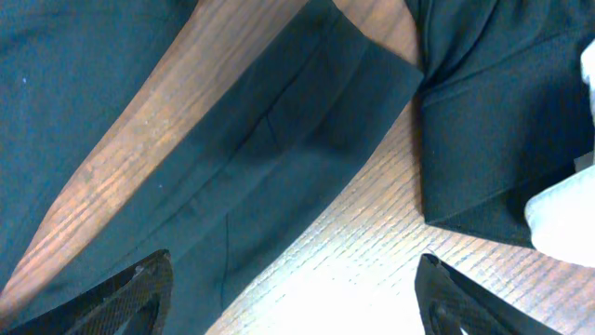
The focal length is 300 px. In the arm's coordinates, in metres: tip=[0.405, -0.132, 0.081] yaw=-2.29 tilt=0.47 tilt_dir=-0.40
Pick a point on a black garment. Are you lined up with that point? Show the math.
Black garment: pixel (258, 167)
Going straight down, the gripper lands at: (318, 225)
Offset right in the picture ~ -0.037 m
Offset up in the picture ~ 0.035 m
Picture right, in the arm's axes = (cos(yaw), sin(yaw)) = (cos(-2.29), sin(-2.29)) = (-0.659, -0.752)
Picture up, in the arm's axes = (-sin(yaw), cos(yaw)) = (0.752, -0.659)
Move = offset right * picture right + offset up * picture up = -0.037 * (-0.659, -0.752) + 0.035 * (0.752, -0.659) = (0.051, 0.005) m
Target = tip + move = (0.405, -0.132) + (0.051, 0.005) = (0.456, -0.127) m
Length of the move = sqrt(0.051**2 + 0.005**2) = 0.051 m
Lined up (within 0.02 m)? 0.051 >= 0.02, so no
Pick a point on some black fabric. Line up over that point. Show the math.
Black fabric: pixel (84, 47)
Going straight down, the gripper lands at: (318, 225)
Offset right in the picture ~ -0.164 m
Offset up in the picture ~ 0.119 m
Picture right, in the arm's axes = (cos(yaw), sin(yaw)) = (cos(-2.29), sin(-2.29)) = (-0.659, -0.752)
Picture up, in the arm's axes = (-sin(yaw), cos(yaw)) = (0.752, -0.659)
Move = offset right * picture right + offset up * picture up = -0.164 * (-0.659, -0.752) + 0.119 * (0.752, -0.659) = (0.198, 0.045) m
Target = tip + move = (0.405, -0.132) + (0.198, 0.045) = (0.603, -0.087) m
Length of the move = sqrt(0.198**2 + 0.045**2) = 0.203 m
Lined up to begin with (within 0.02 m)? 0.203 >= 0.02, so no
